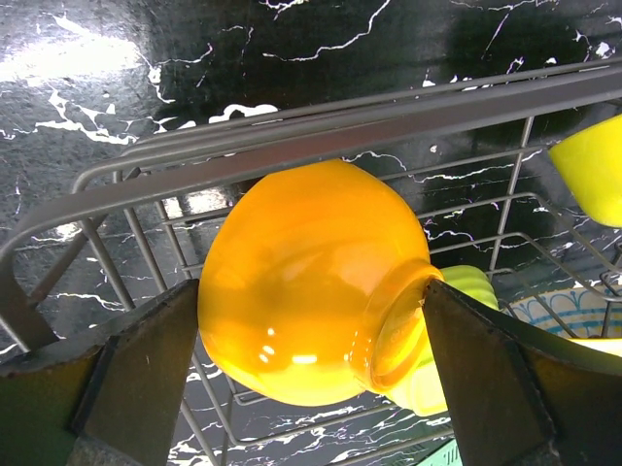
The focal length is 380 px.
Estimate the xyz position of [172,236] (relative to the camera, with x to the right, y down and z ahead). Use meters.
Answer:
(-0.080, 0.000, 0.215)

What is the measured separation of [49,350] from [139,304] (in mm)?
166

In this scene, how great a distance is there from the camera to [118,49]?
0.517 ft

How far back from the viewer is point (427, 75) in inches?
7.61

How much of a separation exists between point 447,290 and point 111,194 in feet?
0.335

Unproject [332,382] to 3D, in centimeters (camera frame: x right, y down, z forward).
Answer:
(0.6, 4.9, 12.7)

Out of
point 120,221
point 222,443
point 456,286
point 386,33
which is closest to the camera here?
point 386,33

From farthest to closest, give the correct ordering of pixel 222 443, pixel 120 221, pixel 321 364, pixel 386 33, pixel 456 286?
pixel 222 443, pixel 456 286, pixel 120 221, pixel 386 33, pixel 321 364

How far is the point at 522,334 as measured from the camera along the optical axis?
0.290 ft

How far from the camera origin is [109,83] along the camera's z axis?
164 mm

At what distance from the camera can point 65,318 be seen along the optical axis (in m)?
0.231

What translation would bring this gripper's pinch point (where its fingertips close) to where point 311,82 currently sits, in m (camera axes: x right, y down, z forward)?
(0.000, -0.094, 0.034)

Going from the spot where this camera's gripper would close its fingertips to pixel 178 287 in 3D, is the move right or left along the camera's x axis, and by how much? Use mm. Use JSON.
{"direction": "left", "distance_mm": 46}

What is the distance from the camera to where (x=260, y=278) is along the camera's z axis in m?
0.121

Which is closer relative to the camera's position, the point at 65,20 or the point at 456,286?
the point at 65,20

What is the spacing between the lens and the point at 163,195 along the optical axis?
77 millimetres

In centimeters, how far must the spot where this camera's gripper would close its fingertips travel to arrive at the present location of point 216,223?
9.1

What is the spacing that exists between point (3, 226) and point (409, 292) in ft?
0.656

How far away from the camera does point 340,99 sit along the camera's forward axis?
19.1 centimetres

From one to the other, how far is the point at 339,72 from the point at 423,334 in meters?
0.126

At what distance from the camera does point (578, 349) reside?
0.081 m

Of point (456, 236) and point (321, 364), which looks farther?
point (456, 236)

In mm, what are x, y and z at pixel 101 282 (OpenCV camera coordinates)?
(-125, 26, 221)

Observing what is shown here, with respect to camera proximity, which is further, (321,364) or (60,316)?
(60,316)

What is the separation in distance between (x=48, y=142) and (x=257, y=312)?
134 mm

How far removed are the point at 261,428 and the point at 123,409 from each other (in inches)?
11.70

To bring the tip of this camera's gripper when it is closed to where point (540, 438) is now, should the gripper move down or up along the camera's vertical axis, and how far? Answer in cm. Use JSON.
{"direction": "down", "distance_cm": 1.9}
